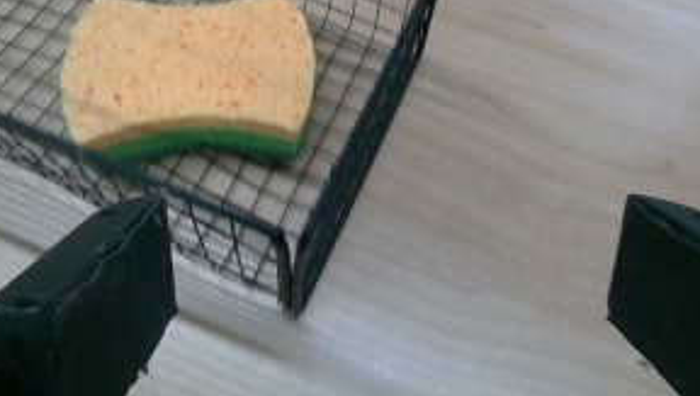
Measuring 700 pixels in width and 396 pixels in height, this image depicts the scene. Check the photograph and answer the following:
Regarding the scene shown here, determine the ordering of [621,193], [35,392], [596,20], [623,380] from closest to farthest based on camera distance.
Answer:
[35,392], [623,380], [621,193], [596,20]

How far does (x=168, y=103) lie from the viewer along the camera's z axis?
0.678ft

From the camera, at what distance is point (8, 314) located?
59 mm

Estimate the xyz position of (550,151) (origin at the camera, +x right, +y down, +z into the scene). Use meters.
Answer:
(0.091, -0.021, 0.240)

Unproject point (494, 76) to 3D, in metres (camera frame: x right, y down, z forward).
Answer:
(0.071, -0.060, 0.258)

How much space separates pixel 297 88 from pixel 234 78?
0.085ft

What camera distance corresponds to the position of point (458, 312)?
20.3 centimetres

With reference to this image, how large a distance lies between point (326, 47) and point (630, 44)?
0.159 meters

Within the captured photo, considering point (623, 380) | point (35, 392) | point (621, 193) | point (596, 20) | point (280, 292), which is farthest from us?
point (596, 20)

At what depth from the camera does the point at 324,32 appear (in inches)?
10.27

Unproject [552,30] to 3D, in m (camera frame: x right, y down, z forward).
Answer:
(0.107, -0.088, 0.275)

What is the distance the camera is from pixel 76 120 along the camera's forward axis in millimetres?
202

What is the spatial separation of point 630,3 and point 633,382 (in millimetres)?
205

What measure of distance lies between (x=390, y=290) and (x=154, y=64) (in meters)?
0.132

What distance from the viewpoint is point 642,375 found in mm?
198

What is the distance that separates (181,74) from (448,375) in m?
0.156

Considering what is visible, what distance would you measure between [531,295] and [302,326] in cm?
9.0

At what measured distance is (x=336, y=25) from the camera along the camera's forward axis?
0.865ft

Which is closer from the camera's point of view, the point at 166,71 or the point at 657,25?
the point at 166,71

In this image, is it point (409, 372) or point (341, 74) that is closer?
point (409, 372)

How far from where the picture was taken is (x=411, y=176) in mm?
229

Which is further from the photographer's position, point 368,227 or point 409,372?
point 368,227

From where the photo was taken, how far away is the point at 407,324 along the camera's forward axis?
7.88 inches
